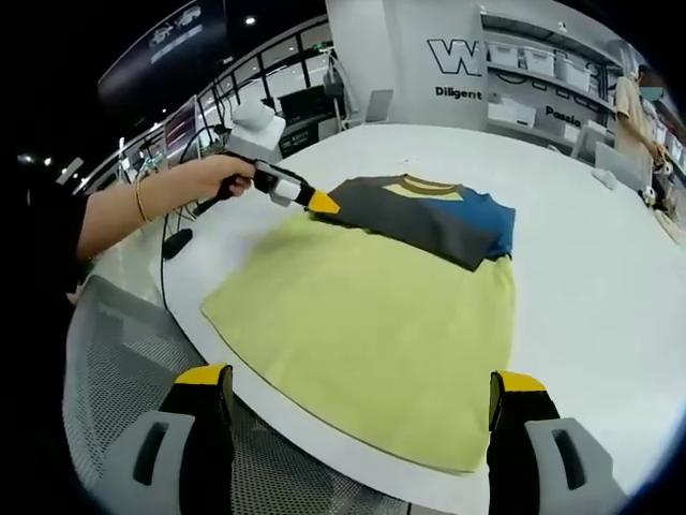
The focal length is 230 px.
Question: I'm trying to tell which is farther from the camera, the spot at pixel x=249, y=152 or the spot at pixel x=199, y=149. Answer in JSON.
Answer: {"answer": "spot at pixel x=199, y=149"}

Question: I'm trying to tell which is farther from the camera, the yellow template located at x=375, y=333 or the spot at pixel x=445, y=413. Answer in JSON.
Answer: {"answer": "yellow template located at x=375, y=333"}

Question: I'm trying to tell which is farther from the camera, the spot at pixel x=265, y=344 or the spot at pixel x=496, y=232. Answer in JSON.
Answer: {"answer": "spot at pixel x=496, y=232"}

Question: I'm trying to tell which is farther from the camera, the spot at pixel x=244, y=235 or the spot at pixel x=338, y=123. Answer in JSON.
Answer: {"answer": "spot at pixel x=338, y=123"}

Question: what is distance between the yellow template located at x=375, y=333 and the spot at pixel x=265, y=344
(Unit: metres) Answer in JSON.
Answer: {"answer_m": 0.118}

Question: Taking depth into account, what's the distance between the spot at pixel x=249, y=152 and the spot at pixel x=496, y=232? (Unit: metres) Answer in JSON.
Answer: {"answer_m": 0.353}

